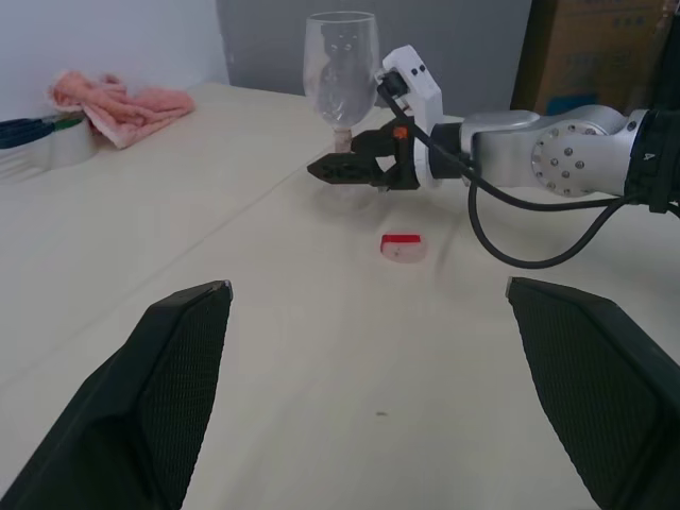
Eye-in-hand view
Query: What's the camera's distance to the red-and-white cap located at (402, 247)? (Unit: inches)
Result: About 14 inches.
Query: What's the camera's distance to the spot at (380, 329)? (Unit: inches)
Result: About 12 inches.
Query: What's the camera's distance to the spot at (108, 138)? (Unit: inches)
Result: About 23 inches.
